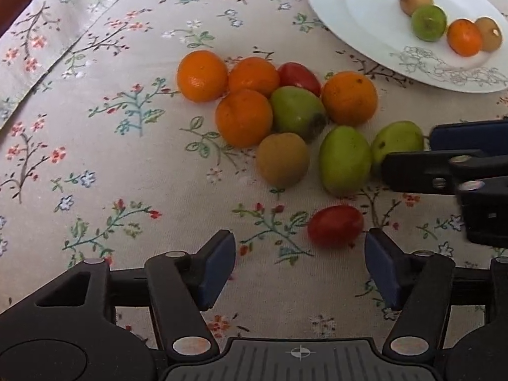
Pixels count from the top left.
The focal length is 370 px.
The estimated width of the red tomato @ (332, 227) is 2.7cm.
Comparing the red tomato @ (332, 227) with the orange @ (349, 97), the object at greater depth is the orange.
